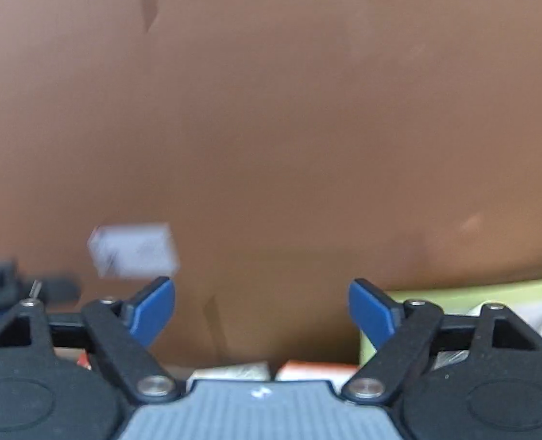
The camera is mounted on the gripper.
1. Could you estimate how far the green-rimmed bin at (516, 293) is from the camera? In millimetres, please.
235
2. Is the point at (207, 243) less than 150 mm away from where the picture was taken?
No.
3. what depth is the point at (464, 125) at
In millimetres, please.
206
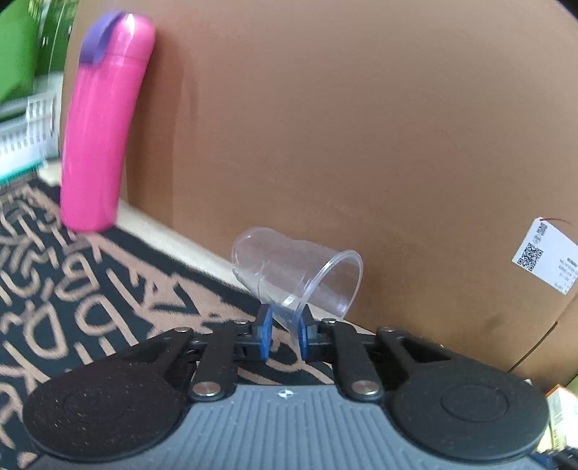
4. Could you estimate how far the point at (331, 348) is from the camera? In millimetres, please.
96
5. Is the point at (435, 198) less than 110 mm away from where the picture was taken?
No.
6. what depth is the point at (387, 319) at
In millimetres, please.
204
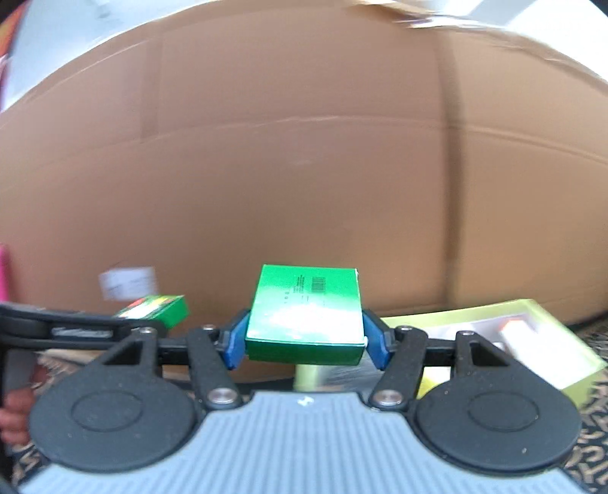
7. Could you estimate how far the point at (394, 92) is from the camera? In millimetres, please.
250
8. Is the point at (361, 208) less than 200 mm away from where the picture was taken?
No.
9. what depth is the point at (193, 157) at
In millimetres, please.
275
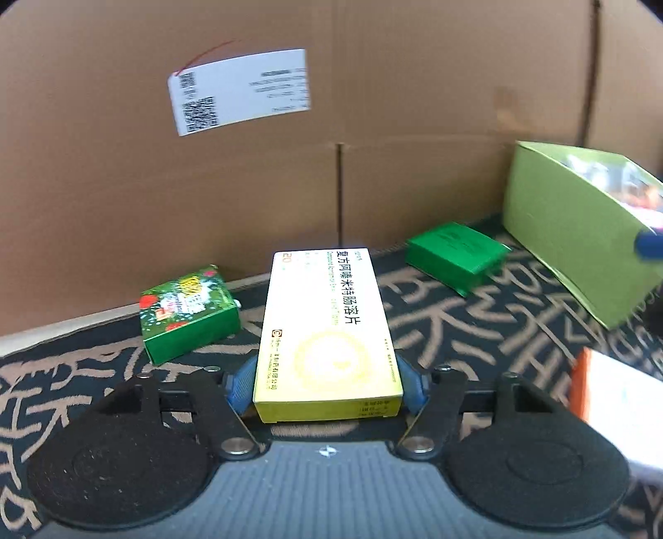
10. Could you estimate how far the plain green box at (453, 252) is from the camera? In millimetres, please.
213
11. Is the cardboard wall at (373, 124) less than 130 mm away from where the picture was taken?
No.
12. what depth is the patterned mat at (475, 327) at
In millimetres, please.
178
